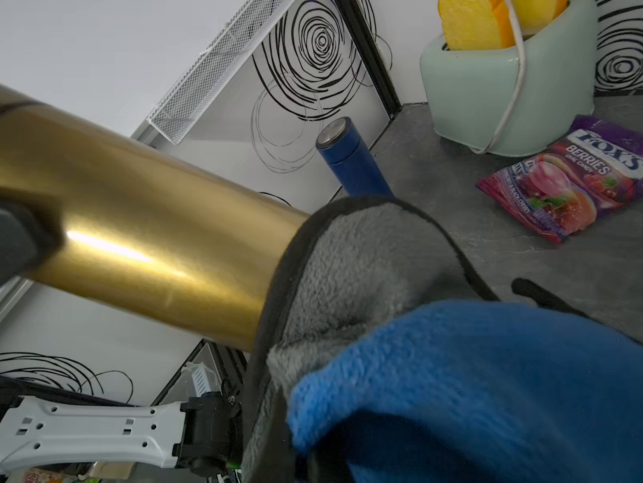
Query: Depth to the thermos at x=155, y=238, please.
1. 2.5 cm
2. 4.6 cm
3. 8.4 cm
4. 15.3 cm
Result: 3
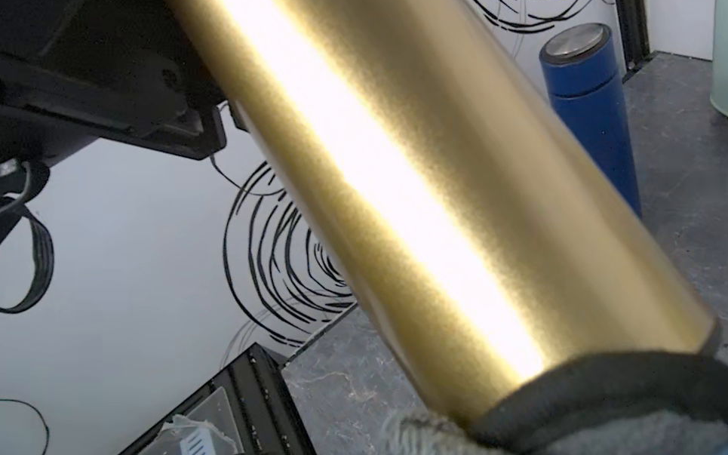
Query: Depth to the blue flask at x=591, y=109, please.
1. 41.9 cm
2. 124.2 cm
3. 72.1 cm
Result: 1
